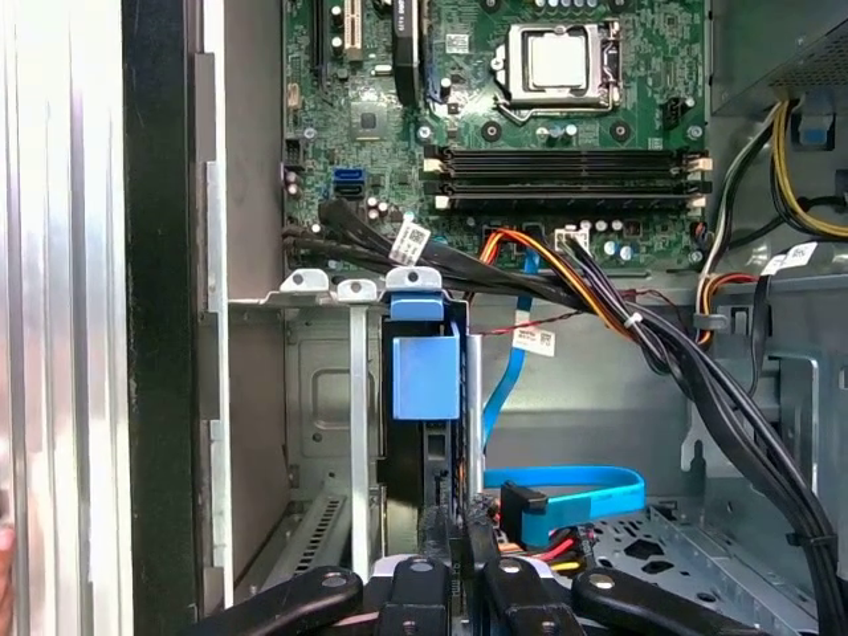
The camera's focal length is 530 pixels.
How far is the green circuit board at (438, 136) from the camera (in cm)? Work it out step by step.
Actual size: about 24.3 cm
Edge pixels: (285, 136), (705, 136)
Size in the image = 705 - 285 = 420 px
Distance from the camera = focal length * actual size / size in the image = 530 * 24.3 / 420 = 30.7 cm
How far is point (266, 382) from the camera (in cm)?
28.1
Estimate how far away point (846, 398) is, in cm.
16.4
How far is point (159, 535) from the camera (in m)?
0.150
